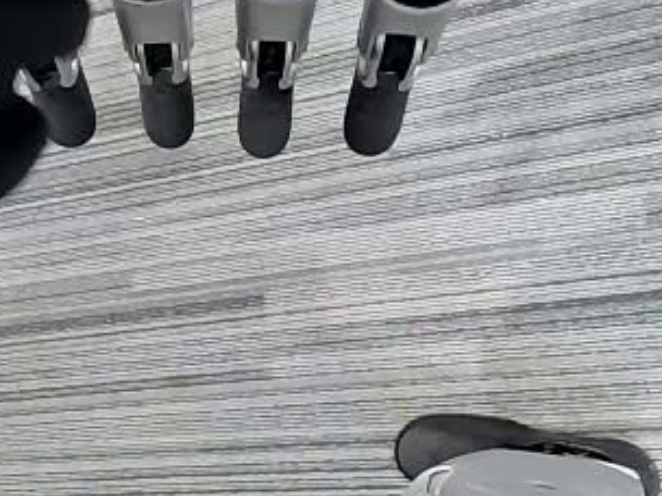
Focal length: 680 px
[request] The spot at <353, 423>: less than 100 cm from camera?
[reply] yes
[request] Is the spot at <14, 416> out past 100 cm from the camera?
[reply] no
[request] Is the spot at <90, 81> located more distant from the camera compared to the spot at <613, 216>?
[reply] yes
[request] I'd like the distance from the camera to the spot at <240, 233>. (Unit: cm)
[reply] 62.0 cm
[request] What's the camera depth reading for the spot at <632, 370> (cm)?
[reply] 55.3 cm
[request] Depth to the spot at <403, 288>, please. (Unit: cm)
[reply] 58.8 cm
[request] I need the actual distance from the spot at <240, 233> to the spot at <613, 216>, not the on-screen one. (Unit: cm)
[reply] 29.5 cm
